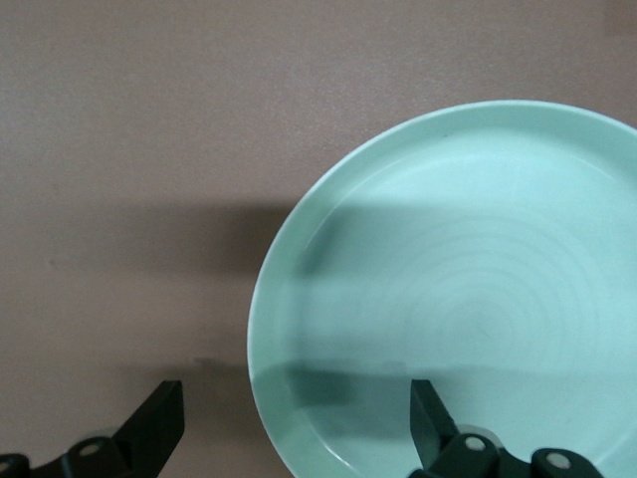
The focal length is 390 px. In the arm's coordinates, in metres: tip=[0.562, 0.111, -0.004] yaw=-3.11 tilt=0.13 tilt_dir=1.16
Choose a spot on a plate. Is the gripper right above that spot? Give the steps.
Plate: at (461, 256)
Going straight down, the gripper lands at: (297, 389)
Gap right in the image ≈ 0.066 m
Gap up in the image ≈ 0.057 m
Image right, in the arm's axes = (cos(yaw), sin(yaw)) = (cos(-3.11), sin(-3.11)) = (-1.000, -0.032)
Image up, in the arm's axes = (-sin(yaw), cos(yaw)) = (0.032, -1.000)
Move = gap right × image right + gap up × image up = 0.066 × (-1.000, -0.032) + 0.057 × (0.032, -1.000) = (-0.064, -0.059) m
Goal = tip + move = (0.562, 0.111) + (-0.064, -0.059) = (0.498, 0.052) m
Distance to move = √((-0.064)² + (-0.059)²) = 0.087 m
Lined up (within 0.02 m)? 0.087 ≥ 0.02, so no
